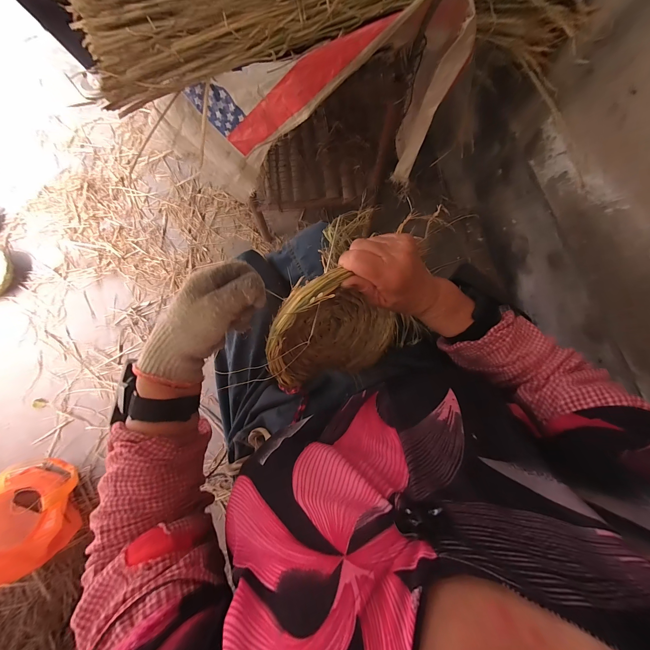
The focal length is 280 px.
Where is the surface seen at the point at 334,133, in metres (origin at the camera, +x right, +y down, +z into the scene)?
(0.027, -0.559, 0.814)

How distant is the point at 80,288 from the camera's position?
0.93 meters

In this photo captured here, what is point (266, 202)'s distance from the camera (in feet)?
2.63

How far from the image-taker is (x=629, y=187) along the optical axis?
546 millimetres

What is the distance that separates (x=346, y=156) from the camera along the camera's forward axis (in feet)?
2.61

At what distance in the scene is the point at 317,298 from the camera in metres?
0.27

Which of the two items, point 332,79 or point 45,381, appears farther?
point 45,381

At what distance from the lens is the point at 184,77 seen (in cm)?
45.3

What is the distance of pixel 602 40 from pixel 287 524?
92.9 centimetres

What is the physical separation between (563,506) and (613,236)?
666mm

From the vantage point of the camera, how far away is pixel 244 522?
234mm

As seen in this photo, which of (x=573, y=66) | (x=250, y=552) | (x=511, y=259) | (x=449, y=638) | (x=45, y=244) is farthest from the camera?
(x=45, y=244)

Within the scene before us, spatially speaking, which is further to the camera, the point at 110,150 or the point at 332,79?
the point at 110,150

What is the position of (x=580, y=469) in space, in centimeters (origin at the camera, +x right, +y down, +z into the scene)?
(18.0, 10.2, 19.6)

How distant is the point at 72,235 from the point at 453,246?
4.343 ft

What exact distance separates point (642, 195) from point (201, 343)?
838 mm

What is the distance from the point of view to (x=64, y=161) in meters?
1.05

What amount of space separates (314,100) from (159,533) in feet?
2.03

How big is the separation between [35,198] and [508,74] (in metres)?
1.54

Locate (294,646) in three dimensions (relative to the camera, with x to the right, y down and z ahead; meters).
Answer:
(-0.016, 0.173, 0.150)

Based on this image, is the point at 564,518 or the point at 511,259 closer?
the point at 564,518

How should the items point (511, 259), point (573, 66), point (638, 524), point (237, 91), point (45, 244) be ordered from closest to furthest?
point (638, 524), point (237, 91), point (573, 66), point (511, 259), point (45, 244)

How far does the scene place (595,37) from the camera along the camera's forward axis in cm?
52.9
